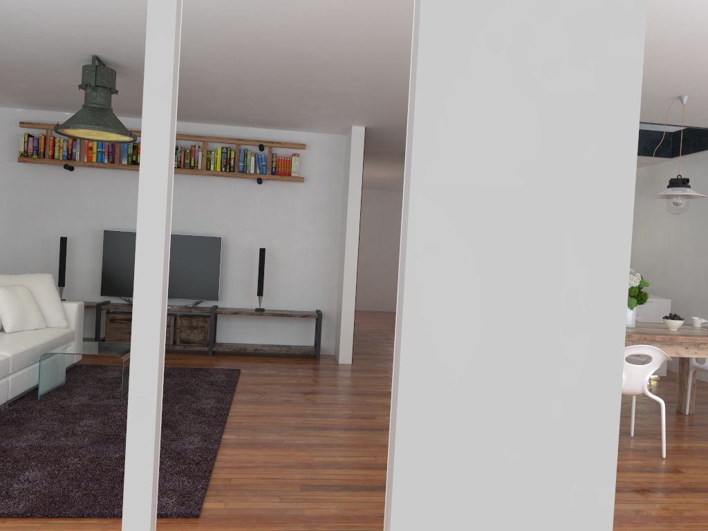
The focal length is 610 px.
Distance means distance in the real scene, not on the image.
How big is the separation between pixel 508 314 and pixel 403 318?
0.36m

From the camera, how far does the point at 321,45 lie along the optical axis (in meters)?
3.97

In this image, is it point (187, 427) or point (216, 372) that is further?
point (216, 372)

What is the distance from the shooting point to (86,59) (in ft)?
15.1

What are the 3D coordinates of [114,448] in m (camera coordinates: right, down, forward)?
(-1.33, 1.01, 3.40)

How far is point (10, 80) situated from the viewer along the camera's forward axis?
5.34m

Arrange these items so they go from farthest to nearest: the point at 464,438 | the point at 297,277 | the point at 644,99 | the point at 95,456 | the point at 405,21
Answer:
the point at 297,277 > the point at 644,99 > the point at 405,21 > the point at 95,456 > the point at 464,438

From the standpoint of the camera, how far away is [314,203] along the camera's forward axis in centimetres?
695

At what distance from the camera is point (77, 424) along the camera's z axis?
3781 mm

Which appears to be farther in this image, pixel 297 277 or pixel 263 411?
pixel 297 277

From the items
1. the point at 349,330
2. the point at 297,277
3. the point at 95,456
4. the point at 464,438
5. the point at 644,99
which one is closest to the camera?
the point at 464,438

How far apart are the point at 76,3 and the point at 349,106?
102 inches

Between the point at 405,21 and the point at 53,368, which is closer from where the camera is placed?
the point at 405,21

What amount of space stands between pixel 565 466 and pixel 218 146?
17.7 feet

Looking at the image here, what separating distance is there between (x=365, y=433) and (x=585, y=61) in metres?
2.74

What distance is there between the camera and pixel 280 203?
22.6 ft

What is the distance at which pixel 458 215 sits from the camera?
6.69 feet

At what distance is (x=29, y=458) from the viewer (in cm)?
317

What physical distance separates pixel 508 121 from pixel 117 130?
3.27 m

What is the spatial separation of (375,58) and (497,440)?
2916 millimetres

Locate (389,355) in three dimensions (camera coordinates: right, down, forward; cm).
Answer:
(42, 105, 722)

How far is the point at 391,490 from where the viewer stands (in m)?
2.05

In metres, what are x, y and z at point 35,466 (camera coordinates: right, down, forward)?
(-1.59, 1.01, 3.07)
